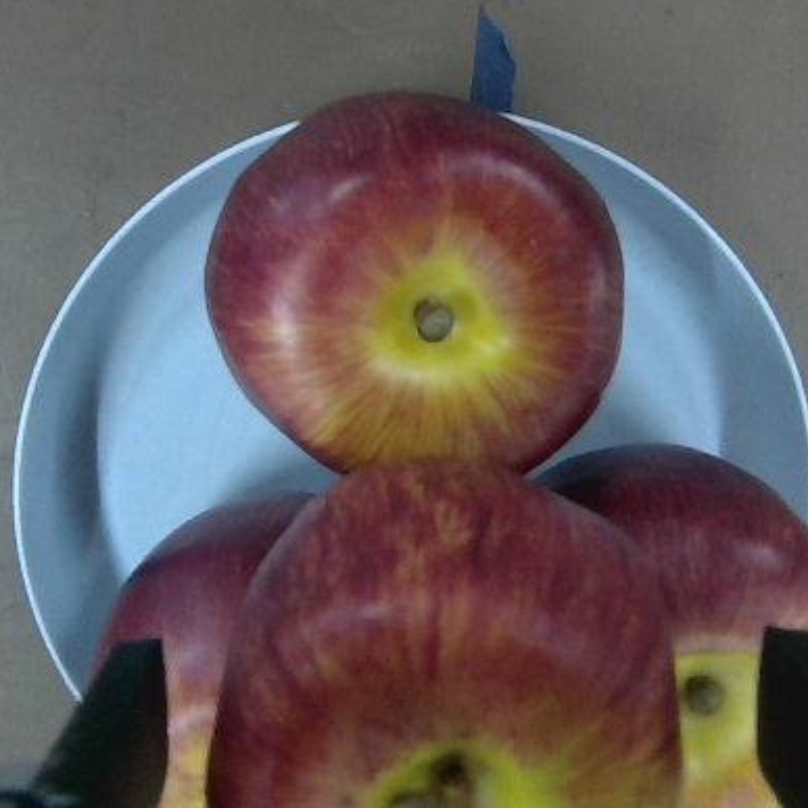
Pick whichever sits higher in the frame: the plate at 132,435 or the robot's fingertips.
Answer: the plate at 132,435
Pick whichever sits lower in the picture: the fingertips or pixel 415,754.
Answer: pixel 415,754
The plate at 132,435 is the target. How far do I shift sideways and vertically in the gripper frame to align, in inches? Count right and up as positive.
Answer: (-2.9, 0.8)
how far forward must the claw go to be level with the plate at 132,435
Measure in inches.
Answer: 2.9
